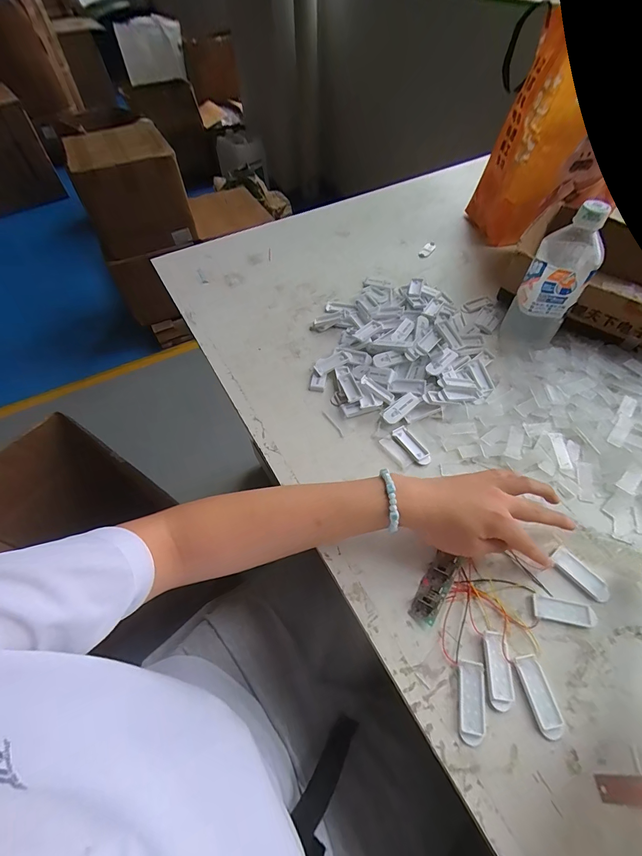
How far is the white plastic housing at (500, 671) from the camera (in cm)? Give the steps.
Opposite edges: (493, 631), (503, 712)
True size ≈ 7.2 cm
Size in the image = √((503 - 493)² + (712 - 631)²) = 82 px
Focal length ≈ 360 px
Depth = focal length × true size / size in the image = 360 × 7.2 / 82 = 31.6 cm
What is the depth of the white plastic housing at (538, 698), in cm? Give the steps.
Opposite edges: (523, 656), (557, 740)
True size ≈ 7.8 cm
Size in the image = √((557 - 523)² + (740 - 656)²) = 91 px
Depth = focal length × true size / size in the image = 360 × 7.8 / 91 = 30.9 cm
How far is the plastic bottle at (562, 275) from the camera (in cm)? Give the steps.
Opposite edges: (597, 200), (521, 351)
True size ≈ 22.2 cm
Size in the image = √((597 - 521)² + (351 - 200)²) = 169 px
Depth = focal length × true size / size in the image = 360 × 22.2 / 169 = 47.3 cm
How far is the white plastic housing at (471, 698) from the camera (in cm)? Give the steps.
Opposite edges: (472, 662), (472, 747)
True size ≈ 7.3 cm
Size in the image = 747 - 662 = 85 px
Depth = focal length × true size / size in the image = 360 × 7.3 / 85 = 30.9 cm
